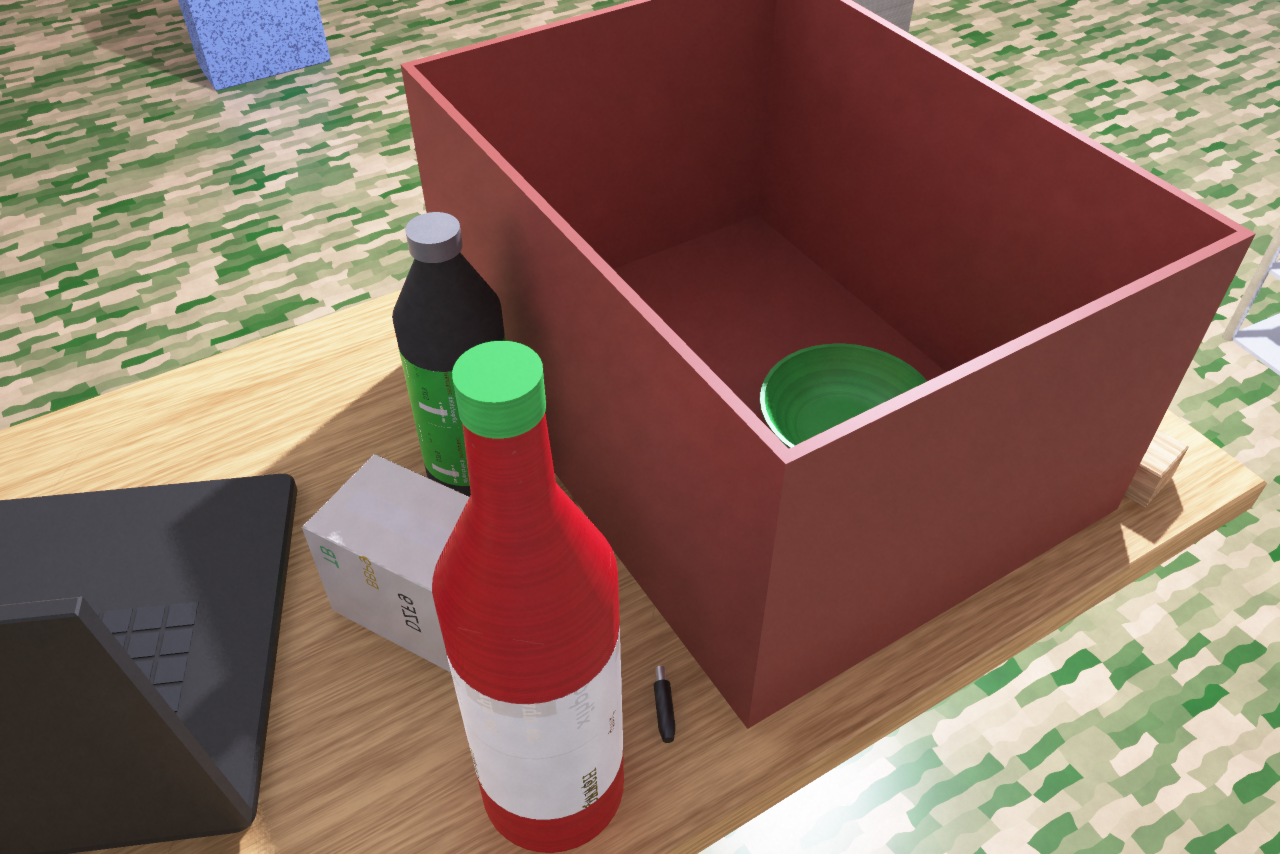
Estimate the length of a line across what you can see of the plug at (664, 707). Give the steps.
Real span ≈ 4.6 cm
Opposite edges: (660, 665), (668, 742)
Span in the image = √((668 − 660)² + (742 − 665)²) = 77 px
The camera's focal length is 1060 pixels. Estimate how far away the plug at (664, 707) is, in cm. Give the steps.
Depth = focal length × real span / span in the image = 1060 × 4.6 / 77 = 63.3 cm
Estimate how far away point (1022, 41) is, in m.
2.76
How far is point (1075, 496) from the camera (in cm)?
64.0
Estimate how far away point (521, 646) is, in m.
0.41
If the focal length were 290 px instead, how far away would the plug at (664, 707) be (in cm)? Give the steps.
Depth = focal length × real span / span in the image = 290 × 4.6 / 77 = 17.3 cm
